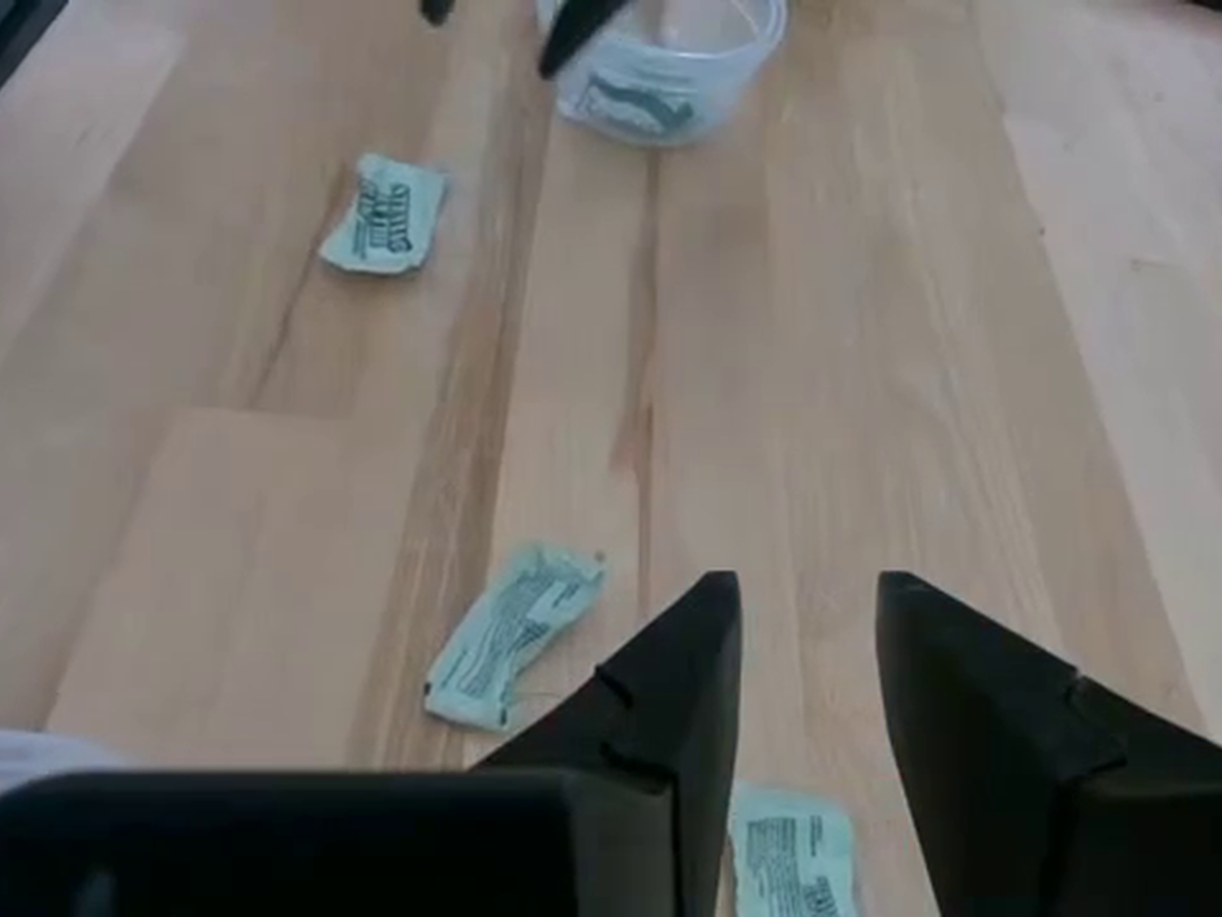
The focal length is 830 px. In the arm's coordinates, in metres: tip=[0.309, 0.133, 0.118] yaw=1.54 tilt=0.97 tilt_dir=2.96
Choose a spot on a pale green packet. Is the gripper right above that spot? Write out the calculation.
Pale green packet: at (543, 594)
Spot straight below the gripper: (657, 809)
Gap right in the image: about -0.037 m
Gap up in the image: about 0.053 m
Image right, in the arm's axes = (cos(yaw), sin(yaw)) = (cos(1.54), sin(1.54)) = (0.031, 1.000)
Image up, in the arm's axes = (-sin(yaw), cos(yaw)) = (-1.000, 0.031)
Move = gap right * image right + gap up * image up = -0.037 * (0.031, 1.000) + 0.053 * (-1.000, 0.031) = (-0.054, -0.035) m
New position = tip + move = (0.309, 0.133) + (-0.054, -0.035) = (0.255, 0.098) m
Length of the move = sqrt((-0.054)^2 + (-0.035)^2) = 0.064 m
Lined up (within 0.02 m)? 0.064 >= 0.02, so no
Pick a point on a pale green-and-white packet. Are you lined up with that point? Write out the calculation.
Pale green-and-white packet: at (378, 243)
Spot straight below the gripper: (657, 809)
Gap right in the image: about -0.110 m
Gap up in the image: about 0.179 m
Image right, in the arm's axes = (cos(yaw), sin(yaw)) = (cos(1.54), sin(1.54)) = (0.031, 1.000)
Image up, in the arm's axes = (-sin(yaw), cos(yaw)) = (-1.000, 0.031)
Move = gap right * image right + gap up * image up = -0.110 * (0.031, 1.000) + 0.179 * (-1.000, 0.031) = (-0.182, -0.104) m
New position = tip + move = (0.309, 0.133) + (-0.182, -0.104) = (0.127, 0.029) m
Length of the move = sqrt((-0.182)^2 + (-0.104)^2) = 0.210 m
Lined up (within 0.02 m)? 0.210 >= 0.02, so no
